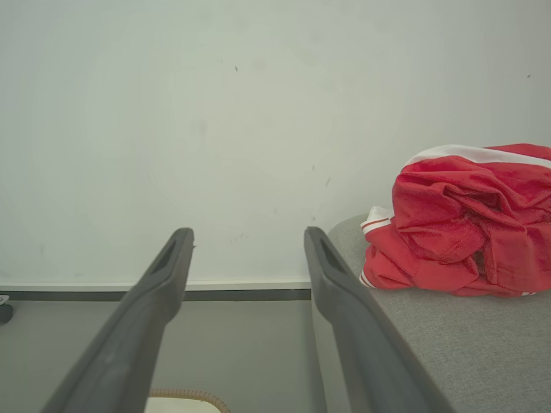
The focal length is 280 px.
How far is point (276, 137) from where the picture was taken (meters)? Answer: Approx. 0.611 meters
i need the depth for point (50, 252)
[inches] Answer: Approx. 29.1 inches
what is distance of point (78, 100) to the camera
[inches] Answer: Approx. 23.1 inches
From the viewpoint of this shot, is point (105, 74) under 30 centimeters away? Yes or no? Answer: No
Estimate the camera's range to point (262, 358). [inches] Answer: Approx. 24.5 inches
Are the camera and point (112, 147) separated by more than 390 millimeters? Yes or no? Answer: Yes
